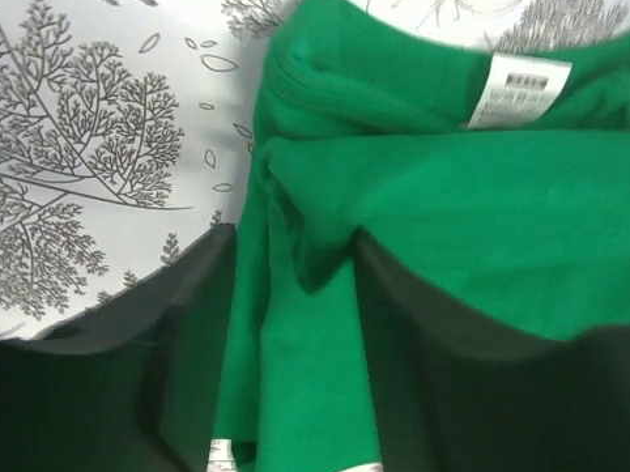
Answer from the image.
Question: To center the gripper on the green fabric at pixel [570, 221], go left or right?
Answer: Right.

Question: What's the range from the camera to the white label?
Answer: 7 inches.

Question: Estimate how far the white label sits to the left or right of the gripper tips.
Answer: 3 inches to the right.

